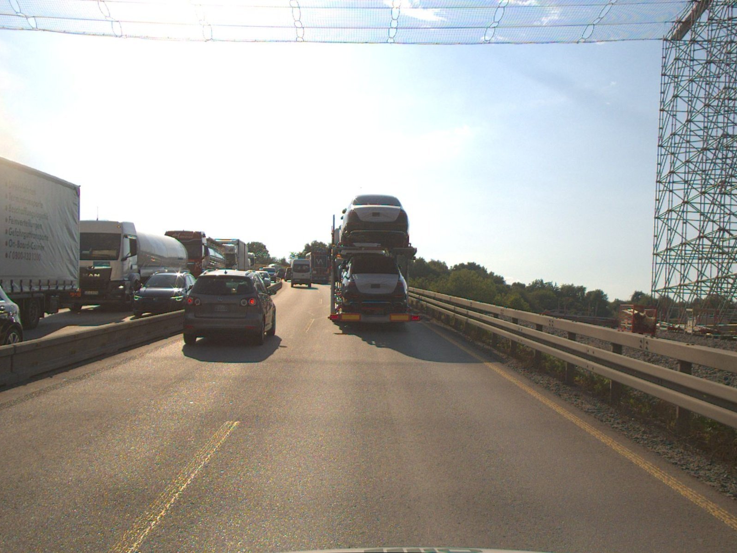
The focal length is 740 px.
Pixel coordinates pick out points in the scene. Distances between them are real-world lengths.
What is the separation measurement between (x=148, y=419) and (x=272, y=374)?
12.3 feet

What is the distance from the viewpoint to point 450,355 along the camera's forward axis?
48.4 feet

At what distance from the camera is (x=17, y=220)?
18524mm

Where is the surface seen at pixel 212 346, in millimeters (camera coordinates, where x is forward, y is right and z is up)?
(15901, -3318, -1424)

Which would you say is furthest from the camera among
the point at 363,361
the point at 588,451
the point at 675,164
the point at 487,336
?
the point at 675,164

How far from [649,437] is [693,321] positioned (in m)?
25.8

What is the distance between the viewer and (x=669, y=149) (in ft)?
133

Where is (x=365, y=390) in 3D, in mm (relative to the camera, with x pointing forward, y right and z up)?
(10230, -33, -1492)

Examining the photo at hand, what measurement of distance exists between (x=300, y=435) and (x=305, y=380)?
12.0ft

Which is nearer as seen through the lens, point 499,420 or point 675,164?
point 499,420

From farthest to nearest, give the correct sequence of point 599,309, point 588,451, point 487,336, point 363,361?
point 599,309 > point 487,336 > point 363,361 > point 588,451

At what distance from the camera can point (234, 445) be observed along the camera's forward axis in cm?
689

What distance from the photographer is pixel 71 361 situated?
12324 mm

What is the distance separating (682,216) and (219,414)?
3449cm

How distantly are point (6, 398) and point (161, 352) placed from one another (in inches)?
220

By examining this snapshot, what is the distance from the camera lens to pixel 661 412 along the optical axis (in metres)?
8.66

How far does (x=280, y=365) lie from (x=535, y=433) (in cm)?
638

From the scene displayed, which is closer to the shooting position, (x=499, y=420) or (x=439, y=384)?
(x=499, y=420)

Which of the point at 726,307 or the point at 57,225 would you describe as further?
the point at 726,307

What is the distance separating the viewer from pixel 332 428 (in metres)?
7.44

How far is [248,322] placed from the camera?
15392 mm

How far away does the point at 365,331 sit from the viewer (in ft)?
68.8

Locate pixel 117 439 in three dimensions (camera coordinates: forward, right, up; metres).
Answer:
(7.00, -2.34, -1.45)
